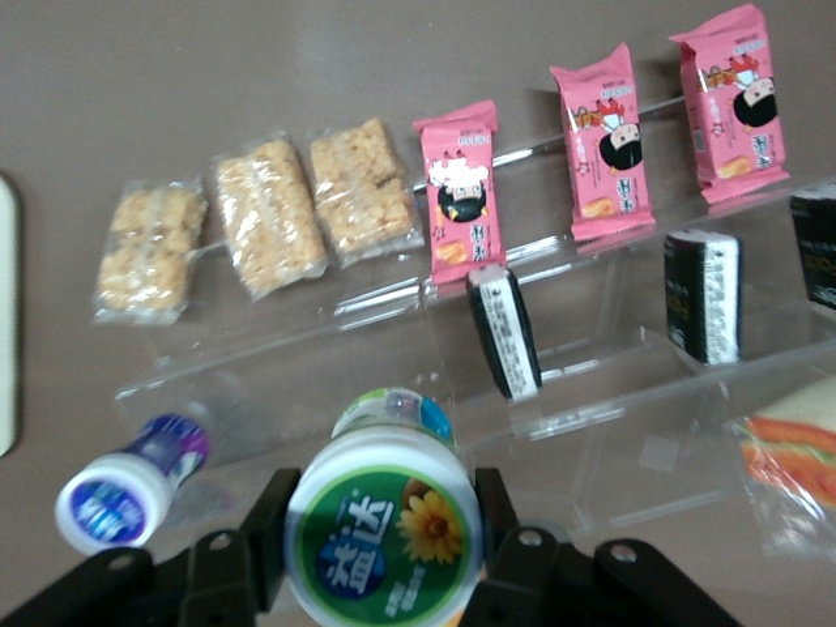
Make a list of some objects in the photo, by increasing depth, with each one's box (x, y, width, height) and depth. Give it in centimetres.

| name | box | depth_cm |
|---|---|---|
| wrapped sandwich | [742, 378, 94, 130] | 26.6 |
| small purple white bottle | [55, 414, 154, 140] | 28.5 |
| black white package | [665, 230, 77, 136] | 28.6 |
| black white package | [466, 264, 76, 137] | 29.0 |
| pink snack packet | [670, 4, 119, 200] | 33.3 |
| pink snack packet | [550, 43, 104, 197] | 33.6 |
| pink snack packet | [413, 101, 93, 184] | 34.5 |
| wrapped rice cracker bar | [311, 119, 112, 149] | 36.8 |
| wrapped rice cracker bar | [217, 138, 111, 161] | 37.9 |
| wrapped rice cracker bar | [94, 183, 112, 142] | 38.2 |
| clear plastic tray | [116, 99, 720, 456] | 45.5 |

